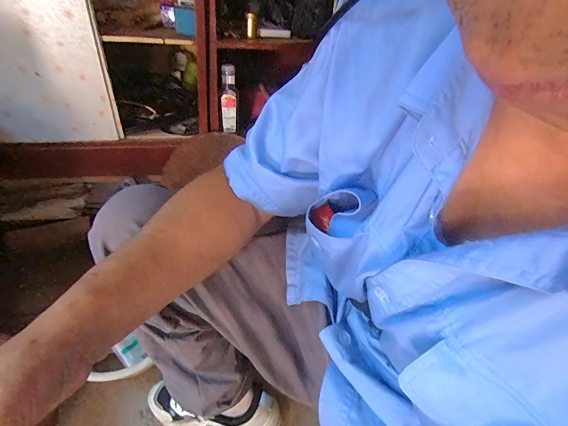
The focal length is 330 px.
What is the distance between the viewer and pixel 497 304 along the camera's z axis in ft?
0.596

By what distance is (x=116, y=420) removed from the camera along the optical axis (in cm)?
67.5

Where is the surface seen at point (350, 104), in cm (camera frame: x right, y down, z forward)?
(5.3, -8.7, 26.0)

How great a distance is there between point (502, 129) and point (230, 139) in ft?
3.114

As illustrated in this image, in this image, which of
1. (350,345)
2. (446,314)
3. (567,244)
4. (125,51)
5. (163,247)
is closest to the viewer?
(567,244)

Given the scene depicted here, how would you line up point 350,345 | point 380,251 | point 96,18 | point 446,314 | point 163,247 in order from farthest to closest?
point 96,18 → point 350,345 → point 163,247 → point 380,251 → point 446,314

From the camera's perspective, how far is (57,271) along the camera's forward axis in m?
0.936

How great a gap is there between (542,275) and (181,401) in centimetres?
57.2

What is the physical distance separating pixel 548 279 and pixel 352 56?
0.194m

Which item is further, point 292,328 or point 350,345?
point 292,328

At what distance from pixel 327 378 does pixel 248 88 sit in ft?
3.219

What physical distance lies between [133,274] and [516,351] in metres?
0.276

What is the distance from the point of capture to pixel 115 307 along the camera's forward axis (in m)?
0.266

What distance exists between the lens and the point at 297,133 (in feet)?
0.981

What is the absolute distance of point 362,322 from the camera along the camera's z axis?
0.354 metres

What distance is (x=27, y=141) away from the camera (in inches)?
34.02

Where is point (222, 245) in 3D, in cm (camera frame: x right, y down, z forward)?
(-6.6, 3.5, 35.4)

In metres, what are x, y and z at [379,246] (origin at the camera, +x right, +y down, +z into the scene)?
(0.079, 0.028, 0.269)

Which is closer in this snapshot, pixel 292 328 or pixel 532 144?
pixel 532 144

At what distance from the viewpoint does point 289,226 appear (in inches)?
18.53

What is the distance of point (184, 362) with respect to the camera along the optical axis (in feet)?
1.637

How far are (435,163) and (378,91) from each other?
0.085m

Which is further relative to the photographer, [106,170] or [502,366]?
[106,170]
